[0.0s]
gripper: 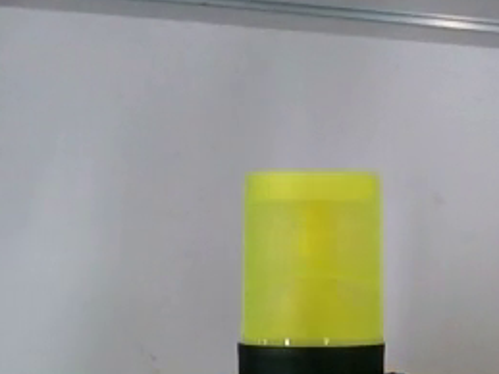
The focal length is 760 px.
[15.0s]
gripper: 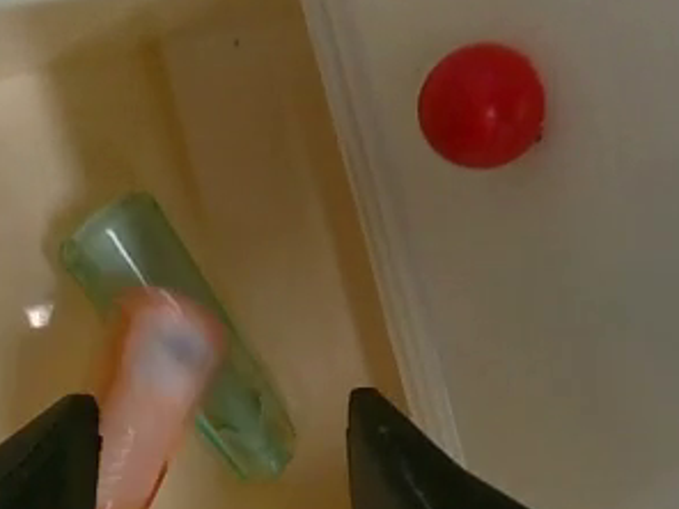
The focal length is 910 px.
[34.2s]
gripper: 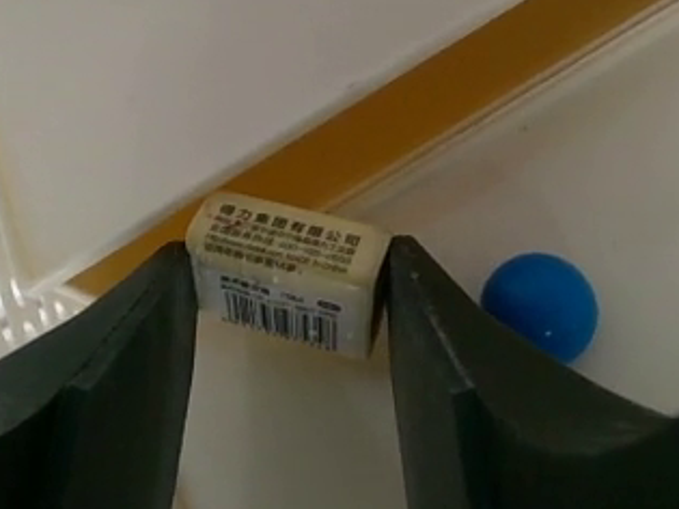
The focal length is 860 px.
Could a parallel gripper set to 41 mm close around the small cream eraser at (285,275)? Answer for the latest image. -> Yes
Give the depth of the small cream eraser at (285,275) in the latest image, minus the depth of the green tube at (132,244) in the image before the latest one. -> -88 mm
